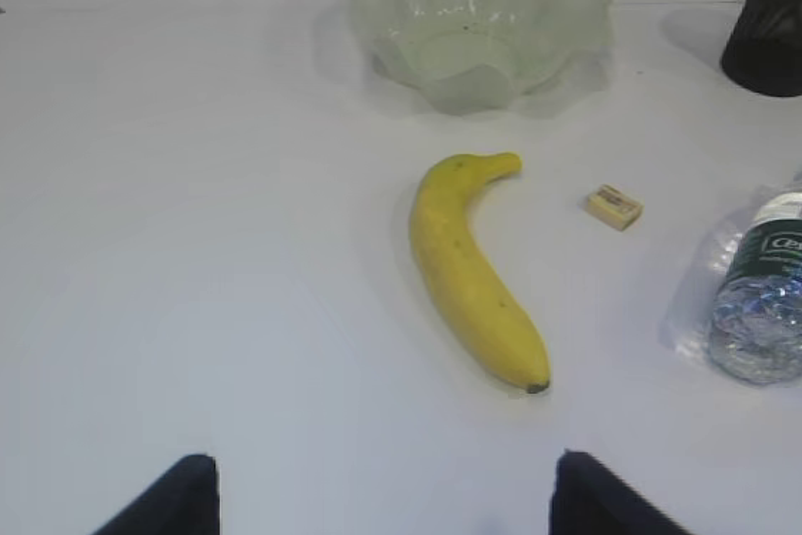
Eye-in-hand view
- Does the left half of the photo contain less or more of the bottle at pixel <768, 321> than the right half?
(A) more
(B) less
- (B)
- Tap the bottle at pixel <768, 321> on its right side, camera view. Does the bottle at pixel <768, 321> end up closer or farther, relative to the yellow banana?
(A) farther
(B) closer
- (B)
